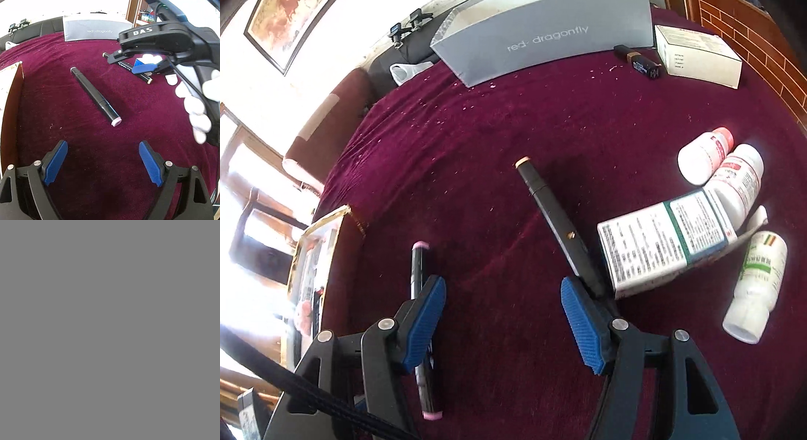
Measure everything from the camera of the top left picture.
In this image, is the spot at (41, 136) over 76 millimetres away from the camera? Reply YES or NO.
YES
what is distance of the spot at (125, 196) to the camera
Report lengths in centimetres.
I'd say 8.6 centimetres.
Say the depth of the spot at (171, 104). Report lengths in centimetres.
The spot at (171, 104) sits about 19.0 centimetres away.
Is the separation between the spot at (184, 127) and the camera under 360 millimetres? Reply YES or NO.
YES
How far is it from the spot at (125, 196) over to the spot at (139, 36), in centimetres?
Roughly 17.3 centimetres in a straight line.
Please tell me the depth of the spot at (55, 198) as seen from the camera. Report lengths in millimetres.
About 70 millimetres from the camera.
